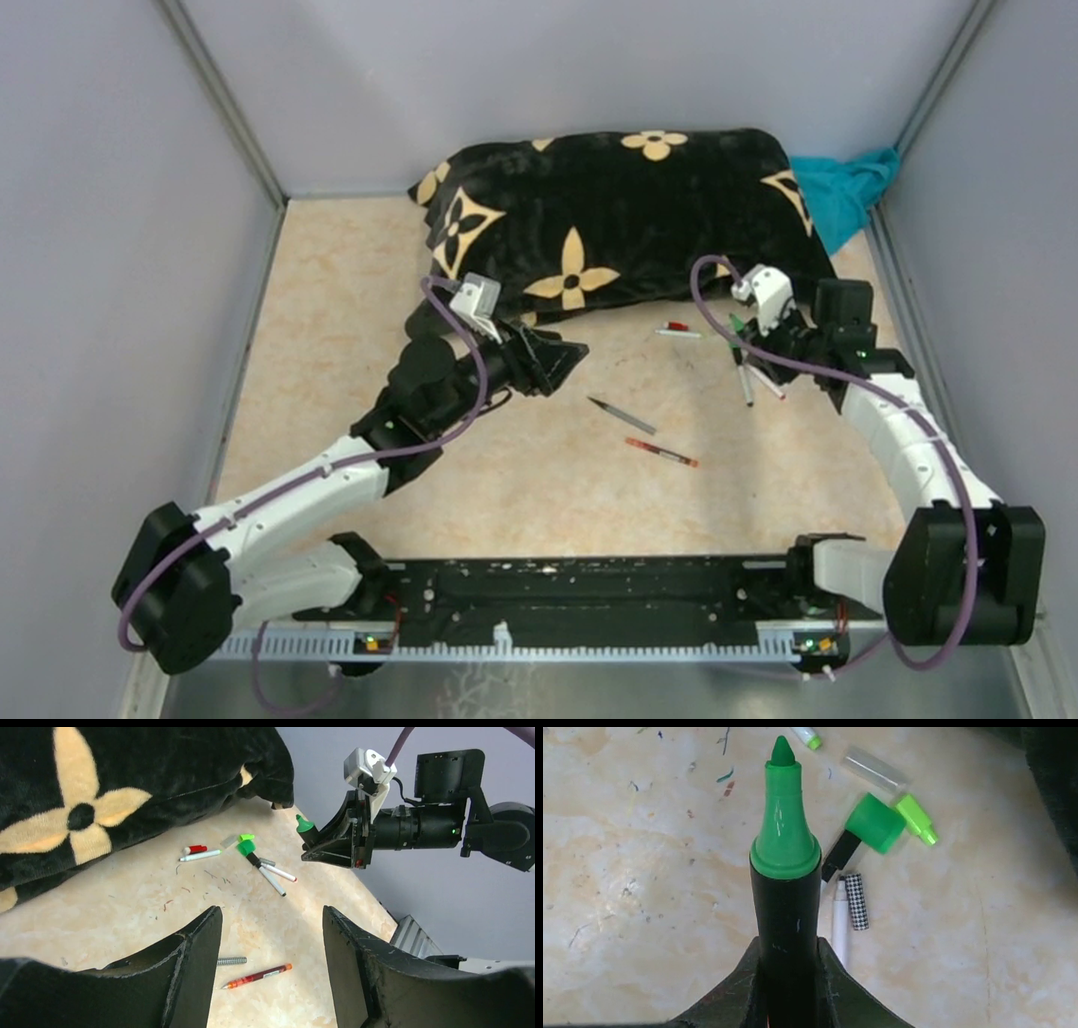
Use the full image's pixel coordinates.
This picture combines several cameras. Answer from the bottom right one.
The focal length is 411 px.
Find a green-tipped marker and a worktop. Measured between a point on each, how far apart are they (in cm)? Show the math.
Green-tipped marker: at (785, 850), depth ≈ 8.7 cm
Worktop: at (593, 869), depth ≈ 23.7 cm
Gap in the image plane ≈ 11.9 cm
Depth gap = 23.7 − 8.7 = 15.0 cm
Distance = √(gap in the image plane² + depth gap²) = √(11.9² + 15.0²) = 19.1 cm
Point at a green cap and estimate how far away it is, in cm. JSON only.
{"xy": [874, 824], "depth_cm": 24.9}
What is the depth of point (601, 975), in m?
0.240
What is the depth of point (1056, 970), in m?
0.288
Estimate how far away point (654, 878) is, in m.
0.242
